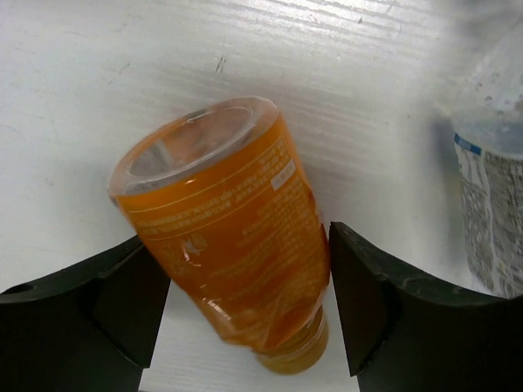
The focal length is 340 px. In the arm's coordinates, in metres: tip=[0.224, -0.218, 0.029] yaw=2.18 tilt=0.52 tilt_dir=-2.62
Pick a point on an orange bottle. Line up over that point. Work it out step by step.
Orange bottle: at (226, 232)
Spot straight below the gripper: (250, 229)
Offset right in the picture ≈ -0.007 m
Offset up in the picture ≈ 0.022 m
Picture right, in the arm's axes = (cos(yaw), sin(yaw)) = (cos(2.18), sin(2.18)) = (-0.572, 0.820)
Picture up, in the arm's axes = (-sin(yaw), cos(yaw)) = (-0.820, -0.572)
Move = offset right · picture right + offset up · picture up = -0.007 · (-0.572, 0.820) + 0.022 · (-0.820, -0.572) = (-0.014, -0.018) m
Goal = tip + move = (0.224, -0.218) + (-0.014, -0.018) = (0.210, -0.236) m
Distance to move = √((-0.014)² + (-0.018)²) = 0.023 m
Already lined up (within 0.02 m)? 0.023 ≥ 0.02, so no
